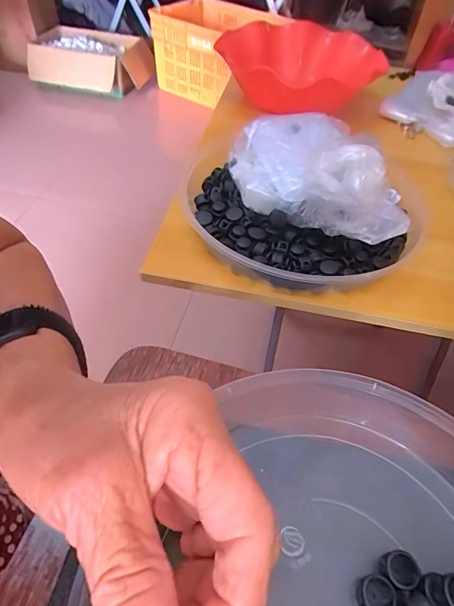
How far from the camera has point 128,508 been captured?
0.12 meters

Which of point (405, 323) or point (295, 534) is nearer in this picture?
point (295, 534)

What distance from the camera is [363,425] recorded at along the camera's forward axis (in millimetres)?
254

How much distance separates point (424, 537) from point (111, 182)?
1955mm

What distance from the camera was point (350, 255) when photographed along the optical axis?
1.164 feet

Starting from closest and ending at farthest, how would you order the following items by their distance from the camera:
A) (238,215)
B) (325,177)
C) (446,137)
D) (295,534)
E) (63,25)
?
1. (295,534)
2. (325,177)
3. (238,215)
4. (446,137)
5. (63,25)

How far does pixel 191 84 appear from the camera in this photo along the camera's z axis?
63.41 inches

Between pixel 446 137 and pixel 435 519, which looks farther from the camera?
pixel 446 137

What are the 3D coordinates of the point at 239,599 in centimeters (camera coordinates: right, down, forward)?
(0.3, 8.3, 11.0)

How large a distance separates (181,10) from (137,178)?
0.70 m

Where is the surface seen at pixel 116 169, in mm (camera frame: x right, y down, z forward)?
(-530, -642, 1886)

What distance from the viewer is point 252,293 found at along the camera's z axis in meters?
0.34

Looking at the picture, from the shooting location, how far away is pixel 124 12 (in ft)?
5.69

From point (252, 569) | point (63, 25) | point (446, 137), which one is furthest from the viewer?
point (63, 25)

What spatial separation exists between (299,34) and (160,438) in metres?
0.60

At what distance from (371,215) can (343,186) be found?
1.77 inches

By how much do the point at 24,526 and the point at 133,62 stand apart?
181.1 cm

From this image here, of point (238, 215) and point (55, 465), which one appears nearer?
point (55, 465)

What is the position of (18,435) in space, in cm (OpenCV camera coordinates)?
(-7.1, 4.5, 13.4)

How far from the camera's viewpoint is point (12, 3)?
154.6 cm

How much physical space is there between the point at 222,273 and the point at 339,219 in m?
0.11

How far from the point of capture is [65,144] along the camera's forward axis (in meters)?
1.84

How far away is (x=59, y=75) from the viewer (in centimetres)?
158.2
